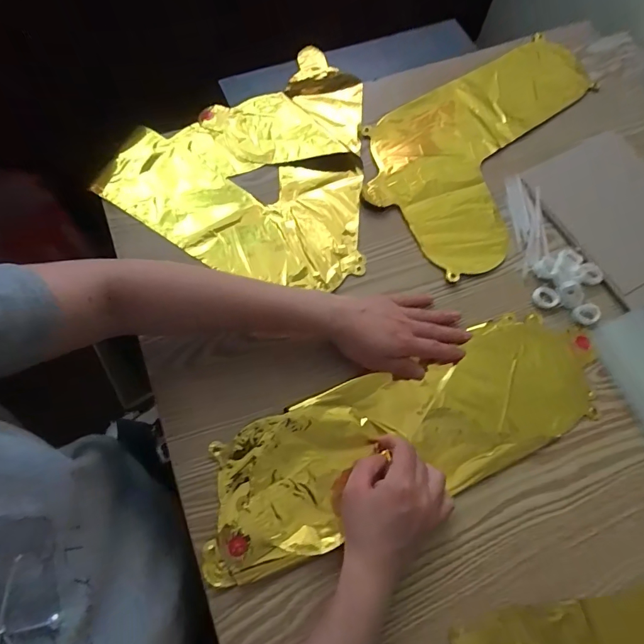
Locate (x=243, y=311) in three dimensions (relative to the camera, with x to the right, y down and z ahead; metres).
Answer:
(-0.072, -0.010, 0.379)

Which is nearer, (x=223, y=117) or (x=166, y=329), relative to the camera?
(x=166, y=329)

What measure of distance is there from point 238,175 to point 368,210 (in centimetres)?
16.9

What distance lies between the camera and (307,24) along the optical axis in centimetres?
102.2

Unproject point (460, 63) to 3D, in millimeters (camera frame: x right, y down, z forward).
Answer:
(203, -378, 599)

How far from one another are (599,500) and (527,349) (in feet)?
0.51

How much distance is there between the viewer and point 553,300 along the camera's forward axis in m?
0.46

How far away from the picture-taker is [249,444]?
0.39 metres

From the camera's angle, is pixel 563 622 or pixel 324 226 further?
pixel 324 226

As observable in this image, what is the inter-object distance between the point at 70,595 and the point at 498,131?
652mm

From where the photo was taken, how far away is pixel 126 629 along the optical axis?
0.27 m

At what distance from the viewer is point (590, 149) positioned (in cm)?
55.3

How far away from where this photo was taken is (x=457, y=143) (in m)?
0.55

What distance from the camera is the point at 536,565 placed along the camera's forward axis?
0.36 metres

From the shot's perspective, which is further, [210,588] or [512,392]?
[512,392]

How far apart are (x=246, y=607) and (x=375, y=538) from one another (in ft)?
0.42

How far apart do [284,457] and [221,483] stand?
61mm

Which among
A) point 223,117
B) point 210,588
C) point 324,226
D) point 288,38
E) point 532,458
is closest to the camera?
point 210,588

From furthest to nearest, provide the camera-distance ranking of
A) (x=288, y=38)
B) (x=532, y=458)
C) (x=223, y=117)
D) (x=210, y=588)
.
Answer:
(x=288, y=38) → (x=223, y=117) → (x=532, y=458) → (x=210, y=588)

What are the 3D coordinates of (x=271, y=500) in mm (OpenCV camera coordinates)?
(-45, 161, 368)

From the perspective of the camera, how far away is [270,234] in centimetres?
48.6

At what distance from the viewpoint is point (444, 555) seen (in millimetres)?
367
